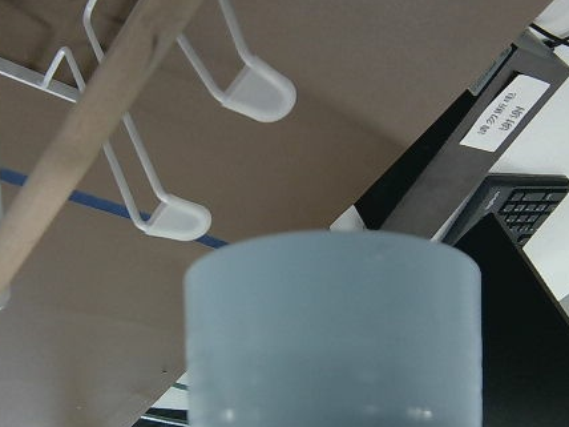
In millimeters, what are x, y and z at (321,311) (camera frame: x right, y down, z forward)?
(6, 17, 105)

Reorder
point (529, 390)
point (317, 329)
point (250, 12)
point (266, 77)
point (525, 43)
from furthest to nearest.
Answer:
point (525, 43) > point (529, 390) > point (250, 12) > point (266, 77) > point (317, 329)

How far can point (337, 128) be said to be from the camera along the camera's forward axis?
45.8 centimetres

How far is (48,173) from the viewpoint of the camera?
0.19 metres

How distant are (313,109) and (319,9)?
7.5cm

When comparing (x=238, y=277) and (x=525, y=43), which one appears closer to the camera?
(x=238, y=277)

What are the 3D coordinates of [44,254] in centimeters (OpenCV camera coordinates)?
(-17.7, 3.1, 45.2)

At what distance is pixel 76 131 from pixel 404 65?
1.000 feet

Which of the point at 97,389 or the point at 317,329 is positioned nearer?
the point at 317,329

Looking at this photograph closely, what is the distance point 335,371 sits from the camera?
0.339ft

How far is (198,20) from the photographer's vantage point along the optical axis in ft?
1.19

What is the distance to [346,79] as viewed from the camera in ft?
1.41

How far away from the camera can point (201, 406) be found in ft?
0.39

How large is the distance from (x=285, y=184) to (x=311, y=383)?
383 mm

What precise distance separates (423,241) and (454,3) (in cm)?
34.4

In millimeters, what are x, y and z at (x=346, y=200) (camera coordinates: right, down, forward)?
(52, -11, 520)

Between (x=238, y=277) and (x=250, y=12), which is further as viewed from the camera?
(x=250, y=12)

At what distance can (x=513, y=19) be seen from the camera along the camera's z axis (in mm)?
440

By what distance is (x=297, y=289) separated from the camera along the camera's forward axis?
0.11m

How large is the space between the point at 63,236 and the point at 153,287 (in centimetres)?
10.1

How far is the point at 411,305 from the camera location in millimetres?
110

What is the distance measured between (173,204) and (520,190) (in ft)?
2.00

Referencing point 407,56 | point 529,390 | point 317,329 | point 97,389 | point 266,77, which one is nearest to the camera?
point 317,329
